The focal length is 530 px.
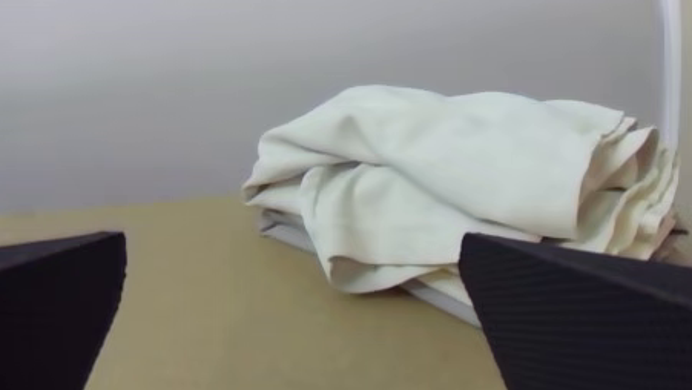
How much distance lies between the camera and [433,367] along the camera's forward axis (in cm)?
28.7

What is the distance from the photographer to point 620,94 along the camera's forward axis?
2.221 feet

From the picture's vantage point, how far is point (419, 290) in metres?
0.34

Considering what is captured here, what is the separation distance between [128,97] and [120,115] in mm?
27

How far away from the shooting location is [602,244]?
253mm

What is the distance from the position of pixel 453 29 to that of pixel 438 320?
410mm

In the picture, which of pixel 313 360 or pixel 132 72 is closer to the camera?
pixel 313 360

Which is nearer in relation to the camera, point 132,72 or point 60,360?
point 60,360

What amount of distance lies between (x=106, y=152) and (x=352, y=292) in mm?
431

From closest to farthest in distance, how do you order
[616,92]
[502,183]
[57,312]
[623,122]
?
[57,312], [502,183], [623,122], [616,92]

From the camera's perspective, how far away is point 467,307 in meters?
0.32

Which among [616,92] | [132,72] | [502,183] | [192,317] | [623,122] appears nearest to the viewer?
[502,183]

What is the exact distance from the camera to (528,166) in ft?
0.90

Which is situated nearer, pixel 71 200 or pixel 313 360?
pixel 313 360

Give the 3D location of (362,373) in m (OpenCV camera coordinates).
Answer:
(0.011, 0.103, 0.290)

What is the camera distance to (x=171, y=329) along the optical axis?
1.125 feet

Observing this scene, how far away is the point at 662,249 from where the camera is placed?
301 mm

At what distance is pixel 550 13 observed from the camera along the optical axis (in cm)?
62.2

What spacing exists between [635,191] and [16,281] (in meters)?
0.33

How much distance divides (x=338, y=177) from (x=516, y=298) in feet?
0.97

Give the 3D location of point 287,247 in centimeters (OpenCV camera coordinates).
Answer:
(-4.9, 4.5, 44.3)

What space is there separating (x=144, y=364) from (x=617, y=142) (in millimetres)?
322

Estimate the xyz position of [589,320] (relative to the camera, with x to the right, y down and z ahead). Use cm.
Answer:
(3.4, 1.9, 6.8)
